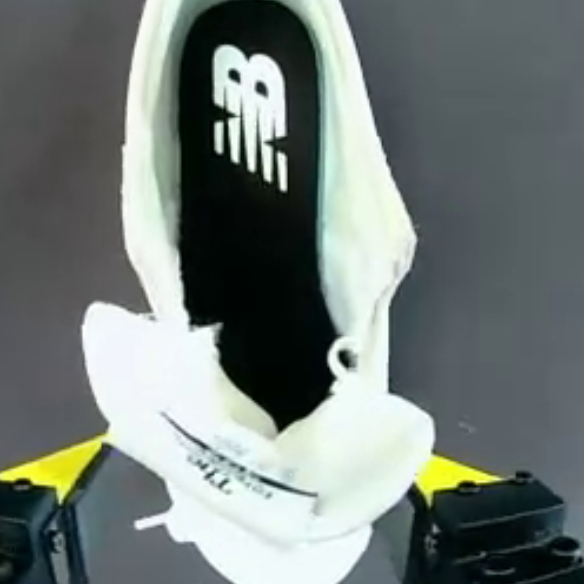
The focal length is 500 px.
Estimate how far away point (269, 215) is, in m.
0.20
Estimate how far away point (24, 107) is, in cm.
23.8
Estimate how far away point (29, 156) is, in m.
0.24
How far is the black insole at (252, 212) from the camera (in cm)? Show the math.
Real size ≈ 5.4 cm
Edges: (182, 216), (316, 209)
Apparent size = √((316 − 182)² + (216 − 209)²) = 134 px
Distance = focal length × real size / apparent size = 500 × 5.4 / 134 = 20.1 cm
